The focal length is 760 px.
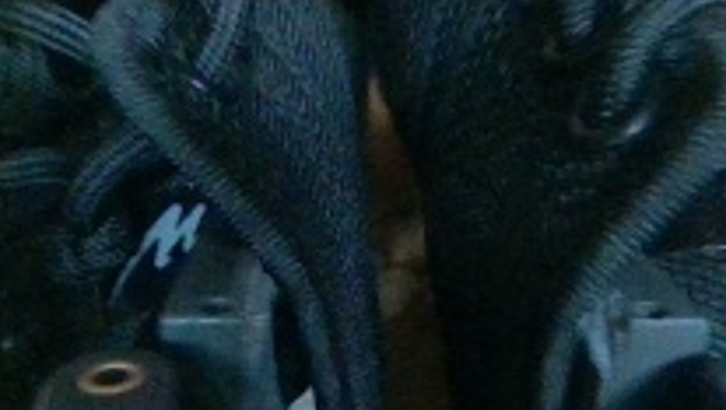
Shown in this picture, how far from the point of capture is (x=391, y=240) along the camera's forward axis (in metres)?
0.194

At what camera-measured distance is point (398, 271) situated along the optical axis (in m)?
0.191

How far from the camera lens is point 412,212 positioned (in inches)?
7.71

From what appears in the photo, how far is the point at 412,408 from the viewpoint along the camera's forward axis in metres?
0.180

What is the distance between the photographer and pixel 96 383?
72 millimetres

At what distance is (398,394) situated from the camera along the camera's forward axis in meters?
0.181

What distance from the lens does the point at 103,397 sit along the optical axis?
0.223 ft
